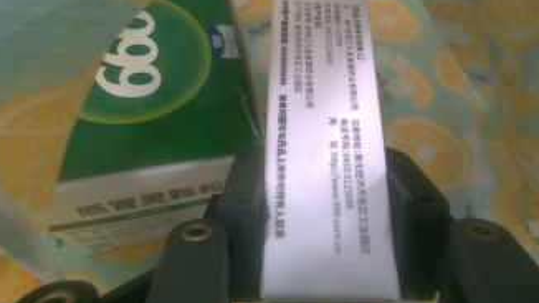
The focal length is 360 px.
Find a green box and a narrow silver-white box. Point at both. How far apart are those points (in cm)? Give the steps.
Green box: pixel (157, 110), depth ≈ 11.2 cm
Narrow silver-white box: pixel (323, 120), depth ≈ 8.5 cm
Gap in the image plane ≈ 4.9 cm
Depth gap = 11.2 - 8.5 = 2.7 cm
Distance = √(gap in the image plane² + depth gap²) = √(4.9² + 2.7²) = 5.6 cm
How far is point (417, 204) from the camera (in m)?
0.065
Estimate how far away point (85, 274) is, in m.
0.152
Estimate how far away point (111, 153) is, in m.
0.104
